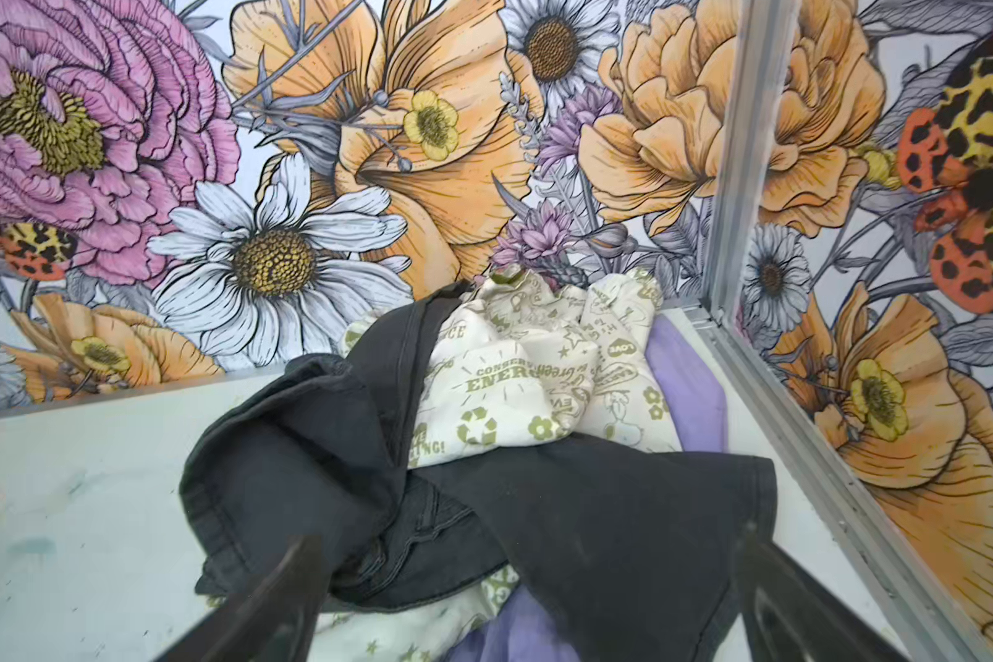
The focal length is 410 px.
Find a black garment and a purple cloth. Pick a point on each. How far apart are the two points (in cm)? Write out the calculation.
Black garment: at (616, 526), depth ≈ 27.5 cm
Purple cloth: at (521, 637), depth ≈ 23.1 cm
Gap across the image ≈ 7.2 cm
Depth gap = 27.5 − 23.1 = 4.4 cm
Straight-line distance = √(gap across the image² + depth gap²) = √(7.2² + 4.4²) = 8.4 cm
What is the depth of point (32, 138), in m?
0.418
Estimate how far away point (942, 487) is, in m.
0.314
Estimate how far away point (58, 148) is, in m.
0.425
